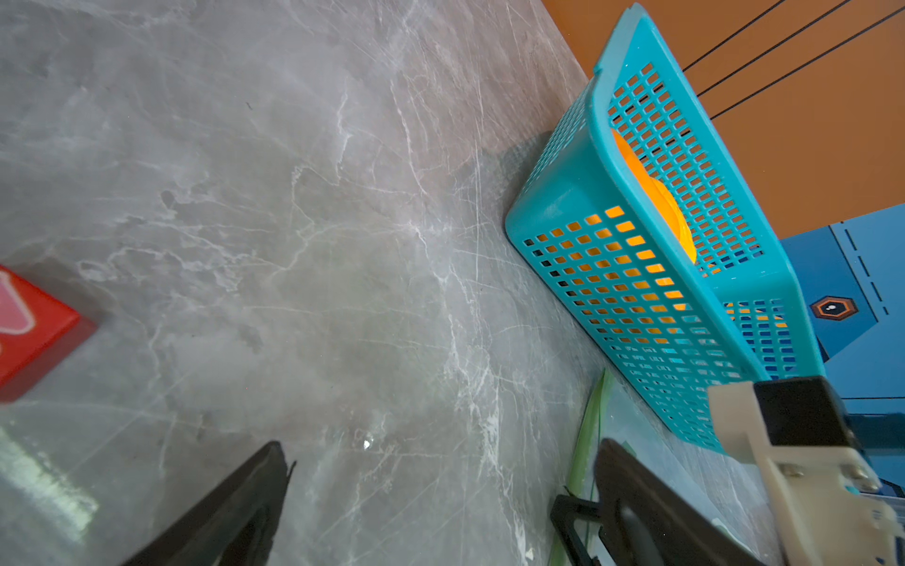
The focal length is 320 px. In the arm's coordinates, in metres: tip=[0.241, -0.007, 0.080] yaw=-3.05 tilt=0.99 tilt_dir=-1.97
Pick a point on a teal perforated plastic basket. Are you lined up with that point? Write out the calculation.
Teal perforated plastic basket: at (655, 309)
Spot straight below the gripper: (354, 439)
Error right in the image ≈ 0.165 m
Error up in the image ≈ 0.068 m
Image right, in the arm's axes = (cos(yaw), sin(yaw)) = (cos(-3.05), sin(-3.05)) = (-0.996, -0.091)
Image up, in the arm's axes = (-sin(yaw), cos(yaw)) = (0.091, -0.996)
Move = error right * image right + error up * image up = 0.165 * (-0.996, -0.091) + 0.068 * (0.091, -0.996) = (-0.158, -0.083) m
Goal = tip + move = (0.241, -0.007) + (-0.158, -0.083) = (0.083, -0.090) m
Distance to move = sqrt((-0.158)^2 + (-0.083)^2) = 0.178 m
Lined up (within 0.02 m)? 0.178 >= 0.02, so no
